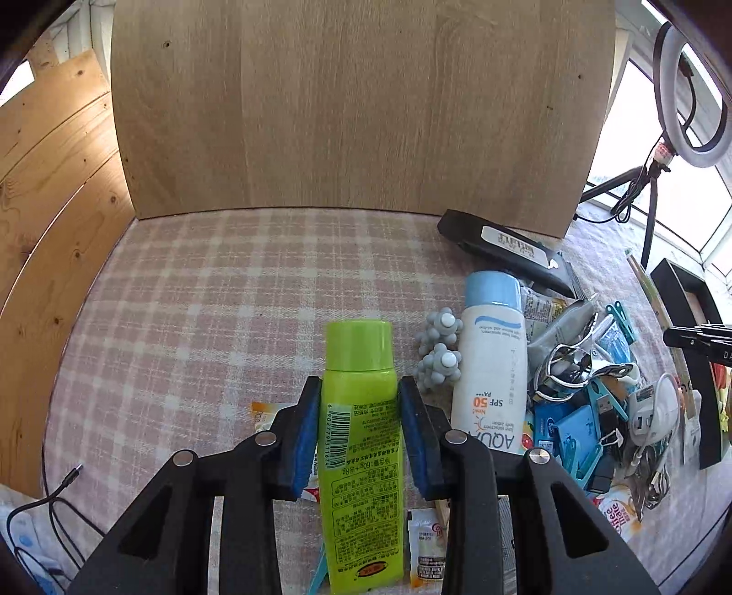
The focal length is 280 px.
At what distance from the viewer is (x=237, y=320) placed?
212mm

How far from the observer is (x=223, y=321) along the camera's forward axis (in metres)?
0.210

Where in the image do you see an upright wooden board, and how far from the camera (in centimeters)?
(356, 105), 21.5 centimeters

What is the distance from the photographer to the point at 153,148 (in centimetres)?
21.9

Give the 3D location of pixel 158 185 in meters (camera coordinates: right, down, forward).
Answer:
(-0.250, -0.153, 0.253)

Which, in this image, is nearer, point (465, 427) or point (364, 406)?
point (364, 406)

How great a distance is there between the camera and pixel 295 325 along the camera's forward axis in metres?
0.213

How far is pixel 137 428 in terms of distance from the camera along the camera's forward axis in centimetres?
15.3

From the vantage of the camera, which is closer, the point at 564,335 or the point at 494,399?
the point at 494,399

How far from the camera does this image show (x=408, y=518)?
0.142m

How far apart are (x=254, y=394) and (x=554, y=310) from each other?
0.251m

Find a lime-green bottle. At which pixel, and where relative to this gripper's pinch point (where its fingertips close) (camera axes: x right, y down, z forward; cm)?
(362, 412), offset (0.0, 0.4, -2.7)

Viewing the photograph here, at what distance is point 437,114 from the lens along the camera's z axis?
21.9 centimetres

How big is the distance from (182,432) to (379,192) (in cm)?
28.9

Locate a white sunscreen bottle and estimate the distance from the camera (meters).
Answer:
[489,365], 0.160 meters

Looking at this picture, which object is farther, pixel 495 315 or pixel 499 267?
pixel 499 267

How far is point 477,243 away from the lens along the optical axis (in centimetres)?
23.1

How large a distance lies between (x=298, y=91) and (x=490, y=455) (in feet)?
0.979

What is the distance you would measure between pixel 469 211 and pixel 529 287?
123 millimetres

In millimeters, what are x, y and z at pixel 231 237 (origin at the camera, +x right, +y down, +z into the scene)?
(-135, -75, 262)
